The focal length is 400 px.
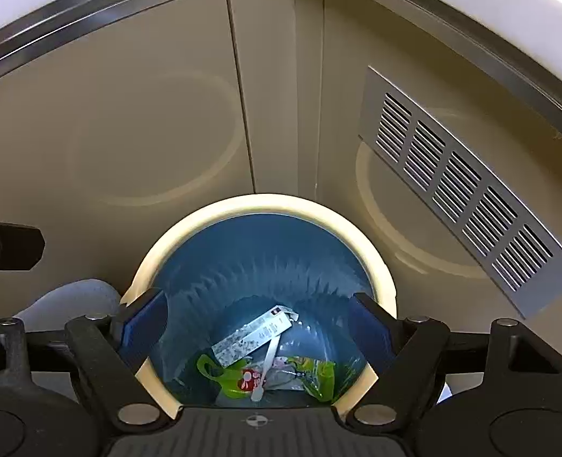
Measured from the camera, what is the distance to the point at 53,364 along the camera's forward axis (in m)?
0.08

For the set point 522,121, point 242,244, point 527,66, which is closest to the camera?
point 527,66

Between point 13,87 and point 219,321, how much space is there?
49.5cm

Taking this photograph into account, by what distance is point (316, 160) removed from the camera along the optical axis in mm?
488

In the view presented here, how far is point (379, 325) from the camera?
4.36 inches

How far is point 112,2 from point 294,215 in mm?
305

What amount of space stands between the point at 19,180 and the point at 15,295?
0.594 feet

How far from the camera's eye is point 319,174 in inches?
19.63

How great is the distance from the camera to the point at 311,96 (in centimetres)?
41.7

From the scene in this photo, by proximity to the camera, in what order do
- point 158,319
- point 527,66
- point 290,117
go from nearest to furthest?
point 158,319, point 527,66, point 290,117

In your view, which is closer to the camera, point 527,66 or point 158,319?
point 158,319

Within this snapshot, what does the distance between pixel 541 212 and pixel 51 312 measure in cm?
45.6

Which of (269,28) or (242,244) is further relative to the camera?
(242,244)

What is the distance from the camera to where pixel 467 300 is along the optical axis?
33.8cm

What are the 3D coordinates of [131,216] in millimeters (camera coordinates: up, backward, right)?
(12, -441, -171)

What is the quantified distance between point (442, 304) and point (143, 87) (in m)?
0.36

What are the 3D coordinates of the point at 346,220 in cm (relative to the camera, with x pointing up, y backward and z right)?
(0.8, -45.3, 7.4)

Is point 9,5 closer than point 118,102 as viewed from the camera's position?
Yes

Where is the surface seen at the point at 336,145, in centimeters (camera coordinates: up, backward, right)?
(8.9, -42.5, 6.0)

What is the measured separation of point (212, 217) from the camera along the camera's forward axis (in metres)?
0.47

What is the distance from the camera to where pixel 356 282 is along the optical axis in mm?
472

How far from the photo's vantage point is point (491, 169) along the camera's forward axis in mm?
242

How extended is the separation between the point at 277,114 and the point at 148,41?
189 mm
